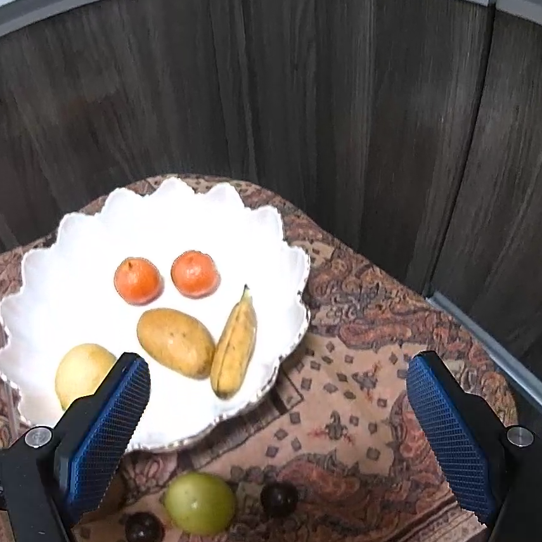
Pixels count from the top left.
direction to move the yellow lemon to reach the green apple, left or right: right
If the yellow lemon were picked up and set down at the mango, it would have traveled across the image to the right.
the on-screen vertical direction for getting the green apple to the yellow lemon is up
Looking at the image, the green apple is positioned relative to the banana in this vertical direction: down.
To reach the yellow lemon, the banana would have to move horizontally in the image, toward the left.
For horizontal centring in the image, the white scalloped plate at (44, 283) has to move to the right.
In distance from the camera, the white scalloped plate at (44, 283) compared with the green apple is farther.
